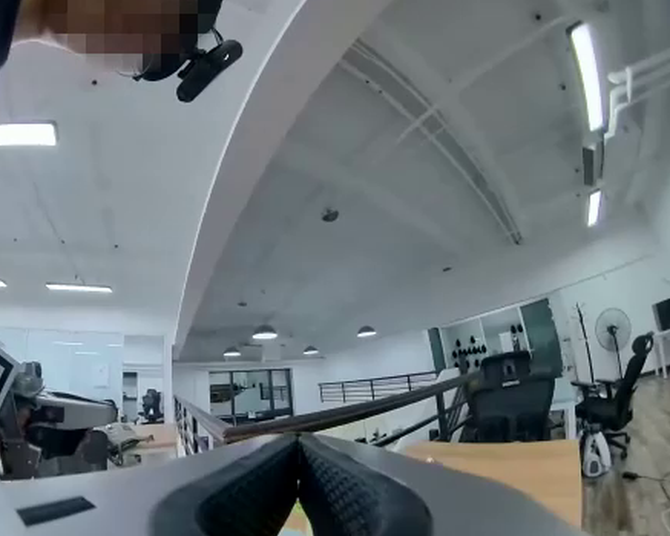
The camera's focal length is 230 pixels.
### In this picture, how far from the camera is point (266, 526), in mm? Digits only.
51

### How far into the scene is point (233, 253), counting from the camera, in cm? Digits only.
372.9

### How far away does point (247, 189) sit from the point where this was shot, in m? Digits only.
1.196

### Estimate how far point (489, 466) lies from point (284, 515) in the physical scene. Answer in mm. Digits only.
968

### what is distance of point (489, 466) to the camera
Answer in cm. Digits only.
56.6

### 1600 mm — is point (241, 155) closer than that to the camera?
yes

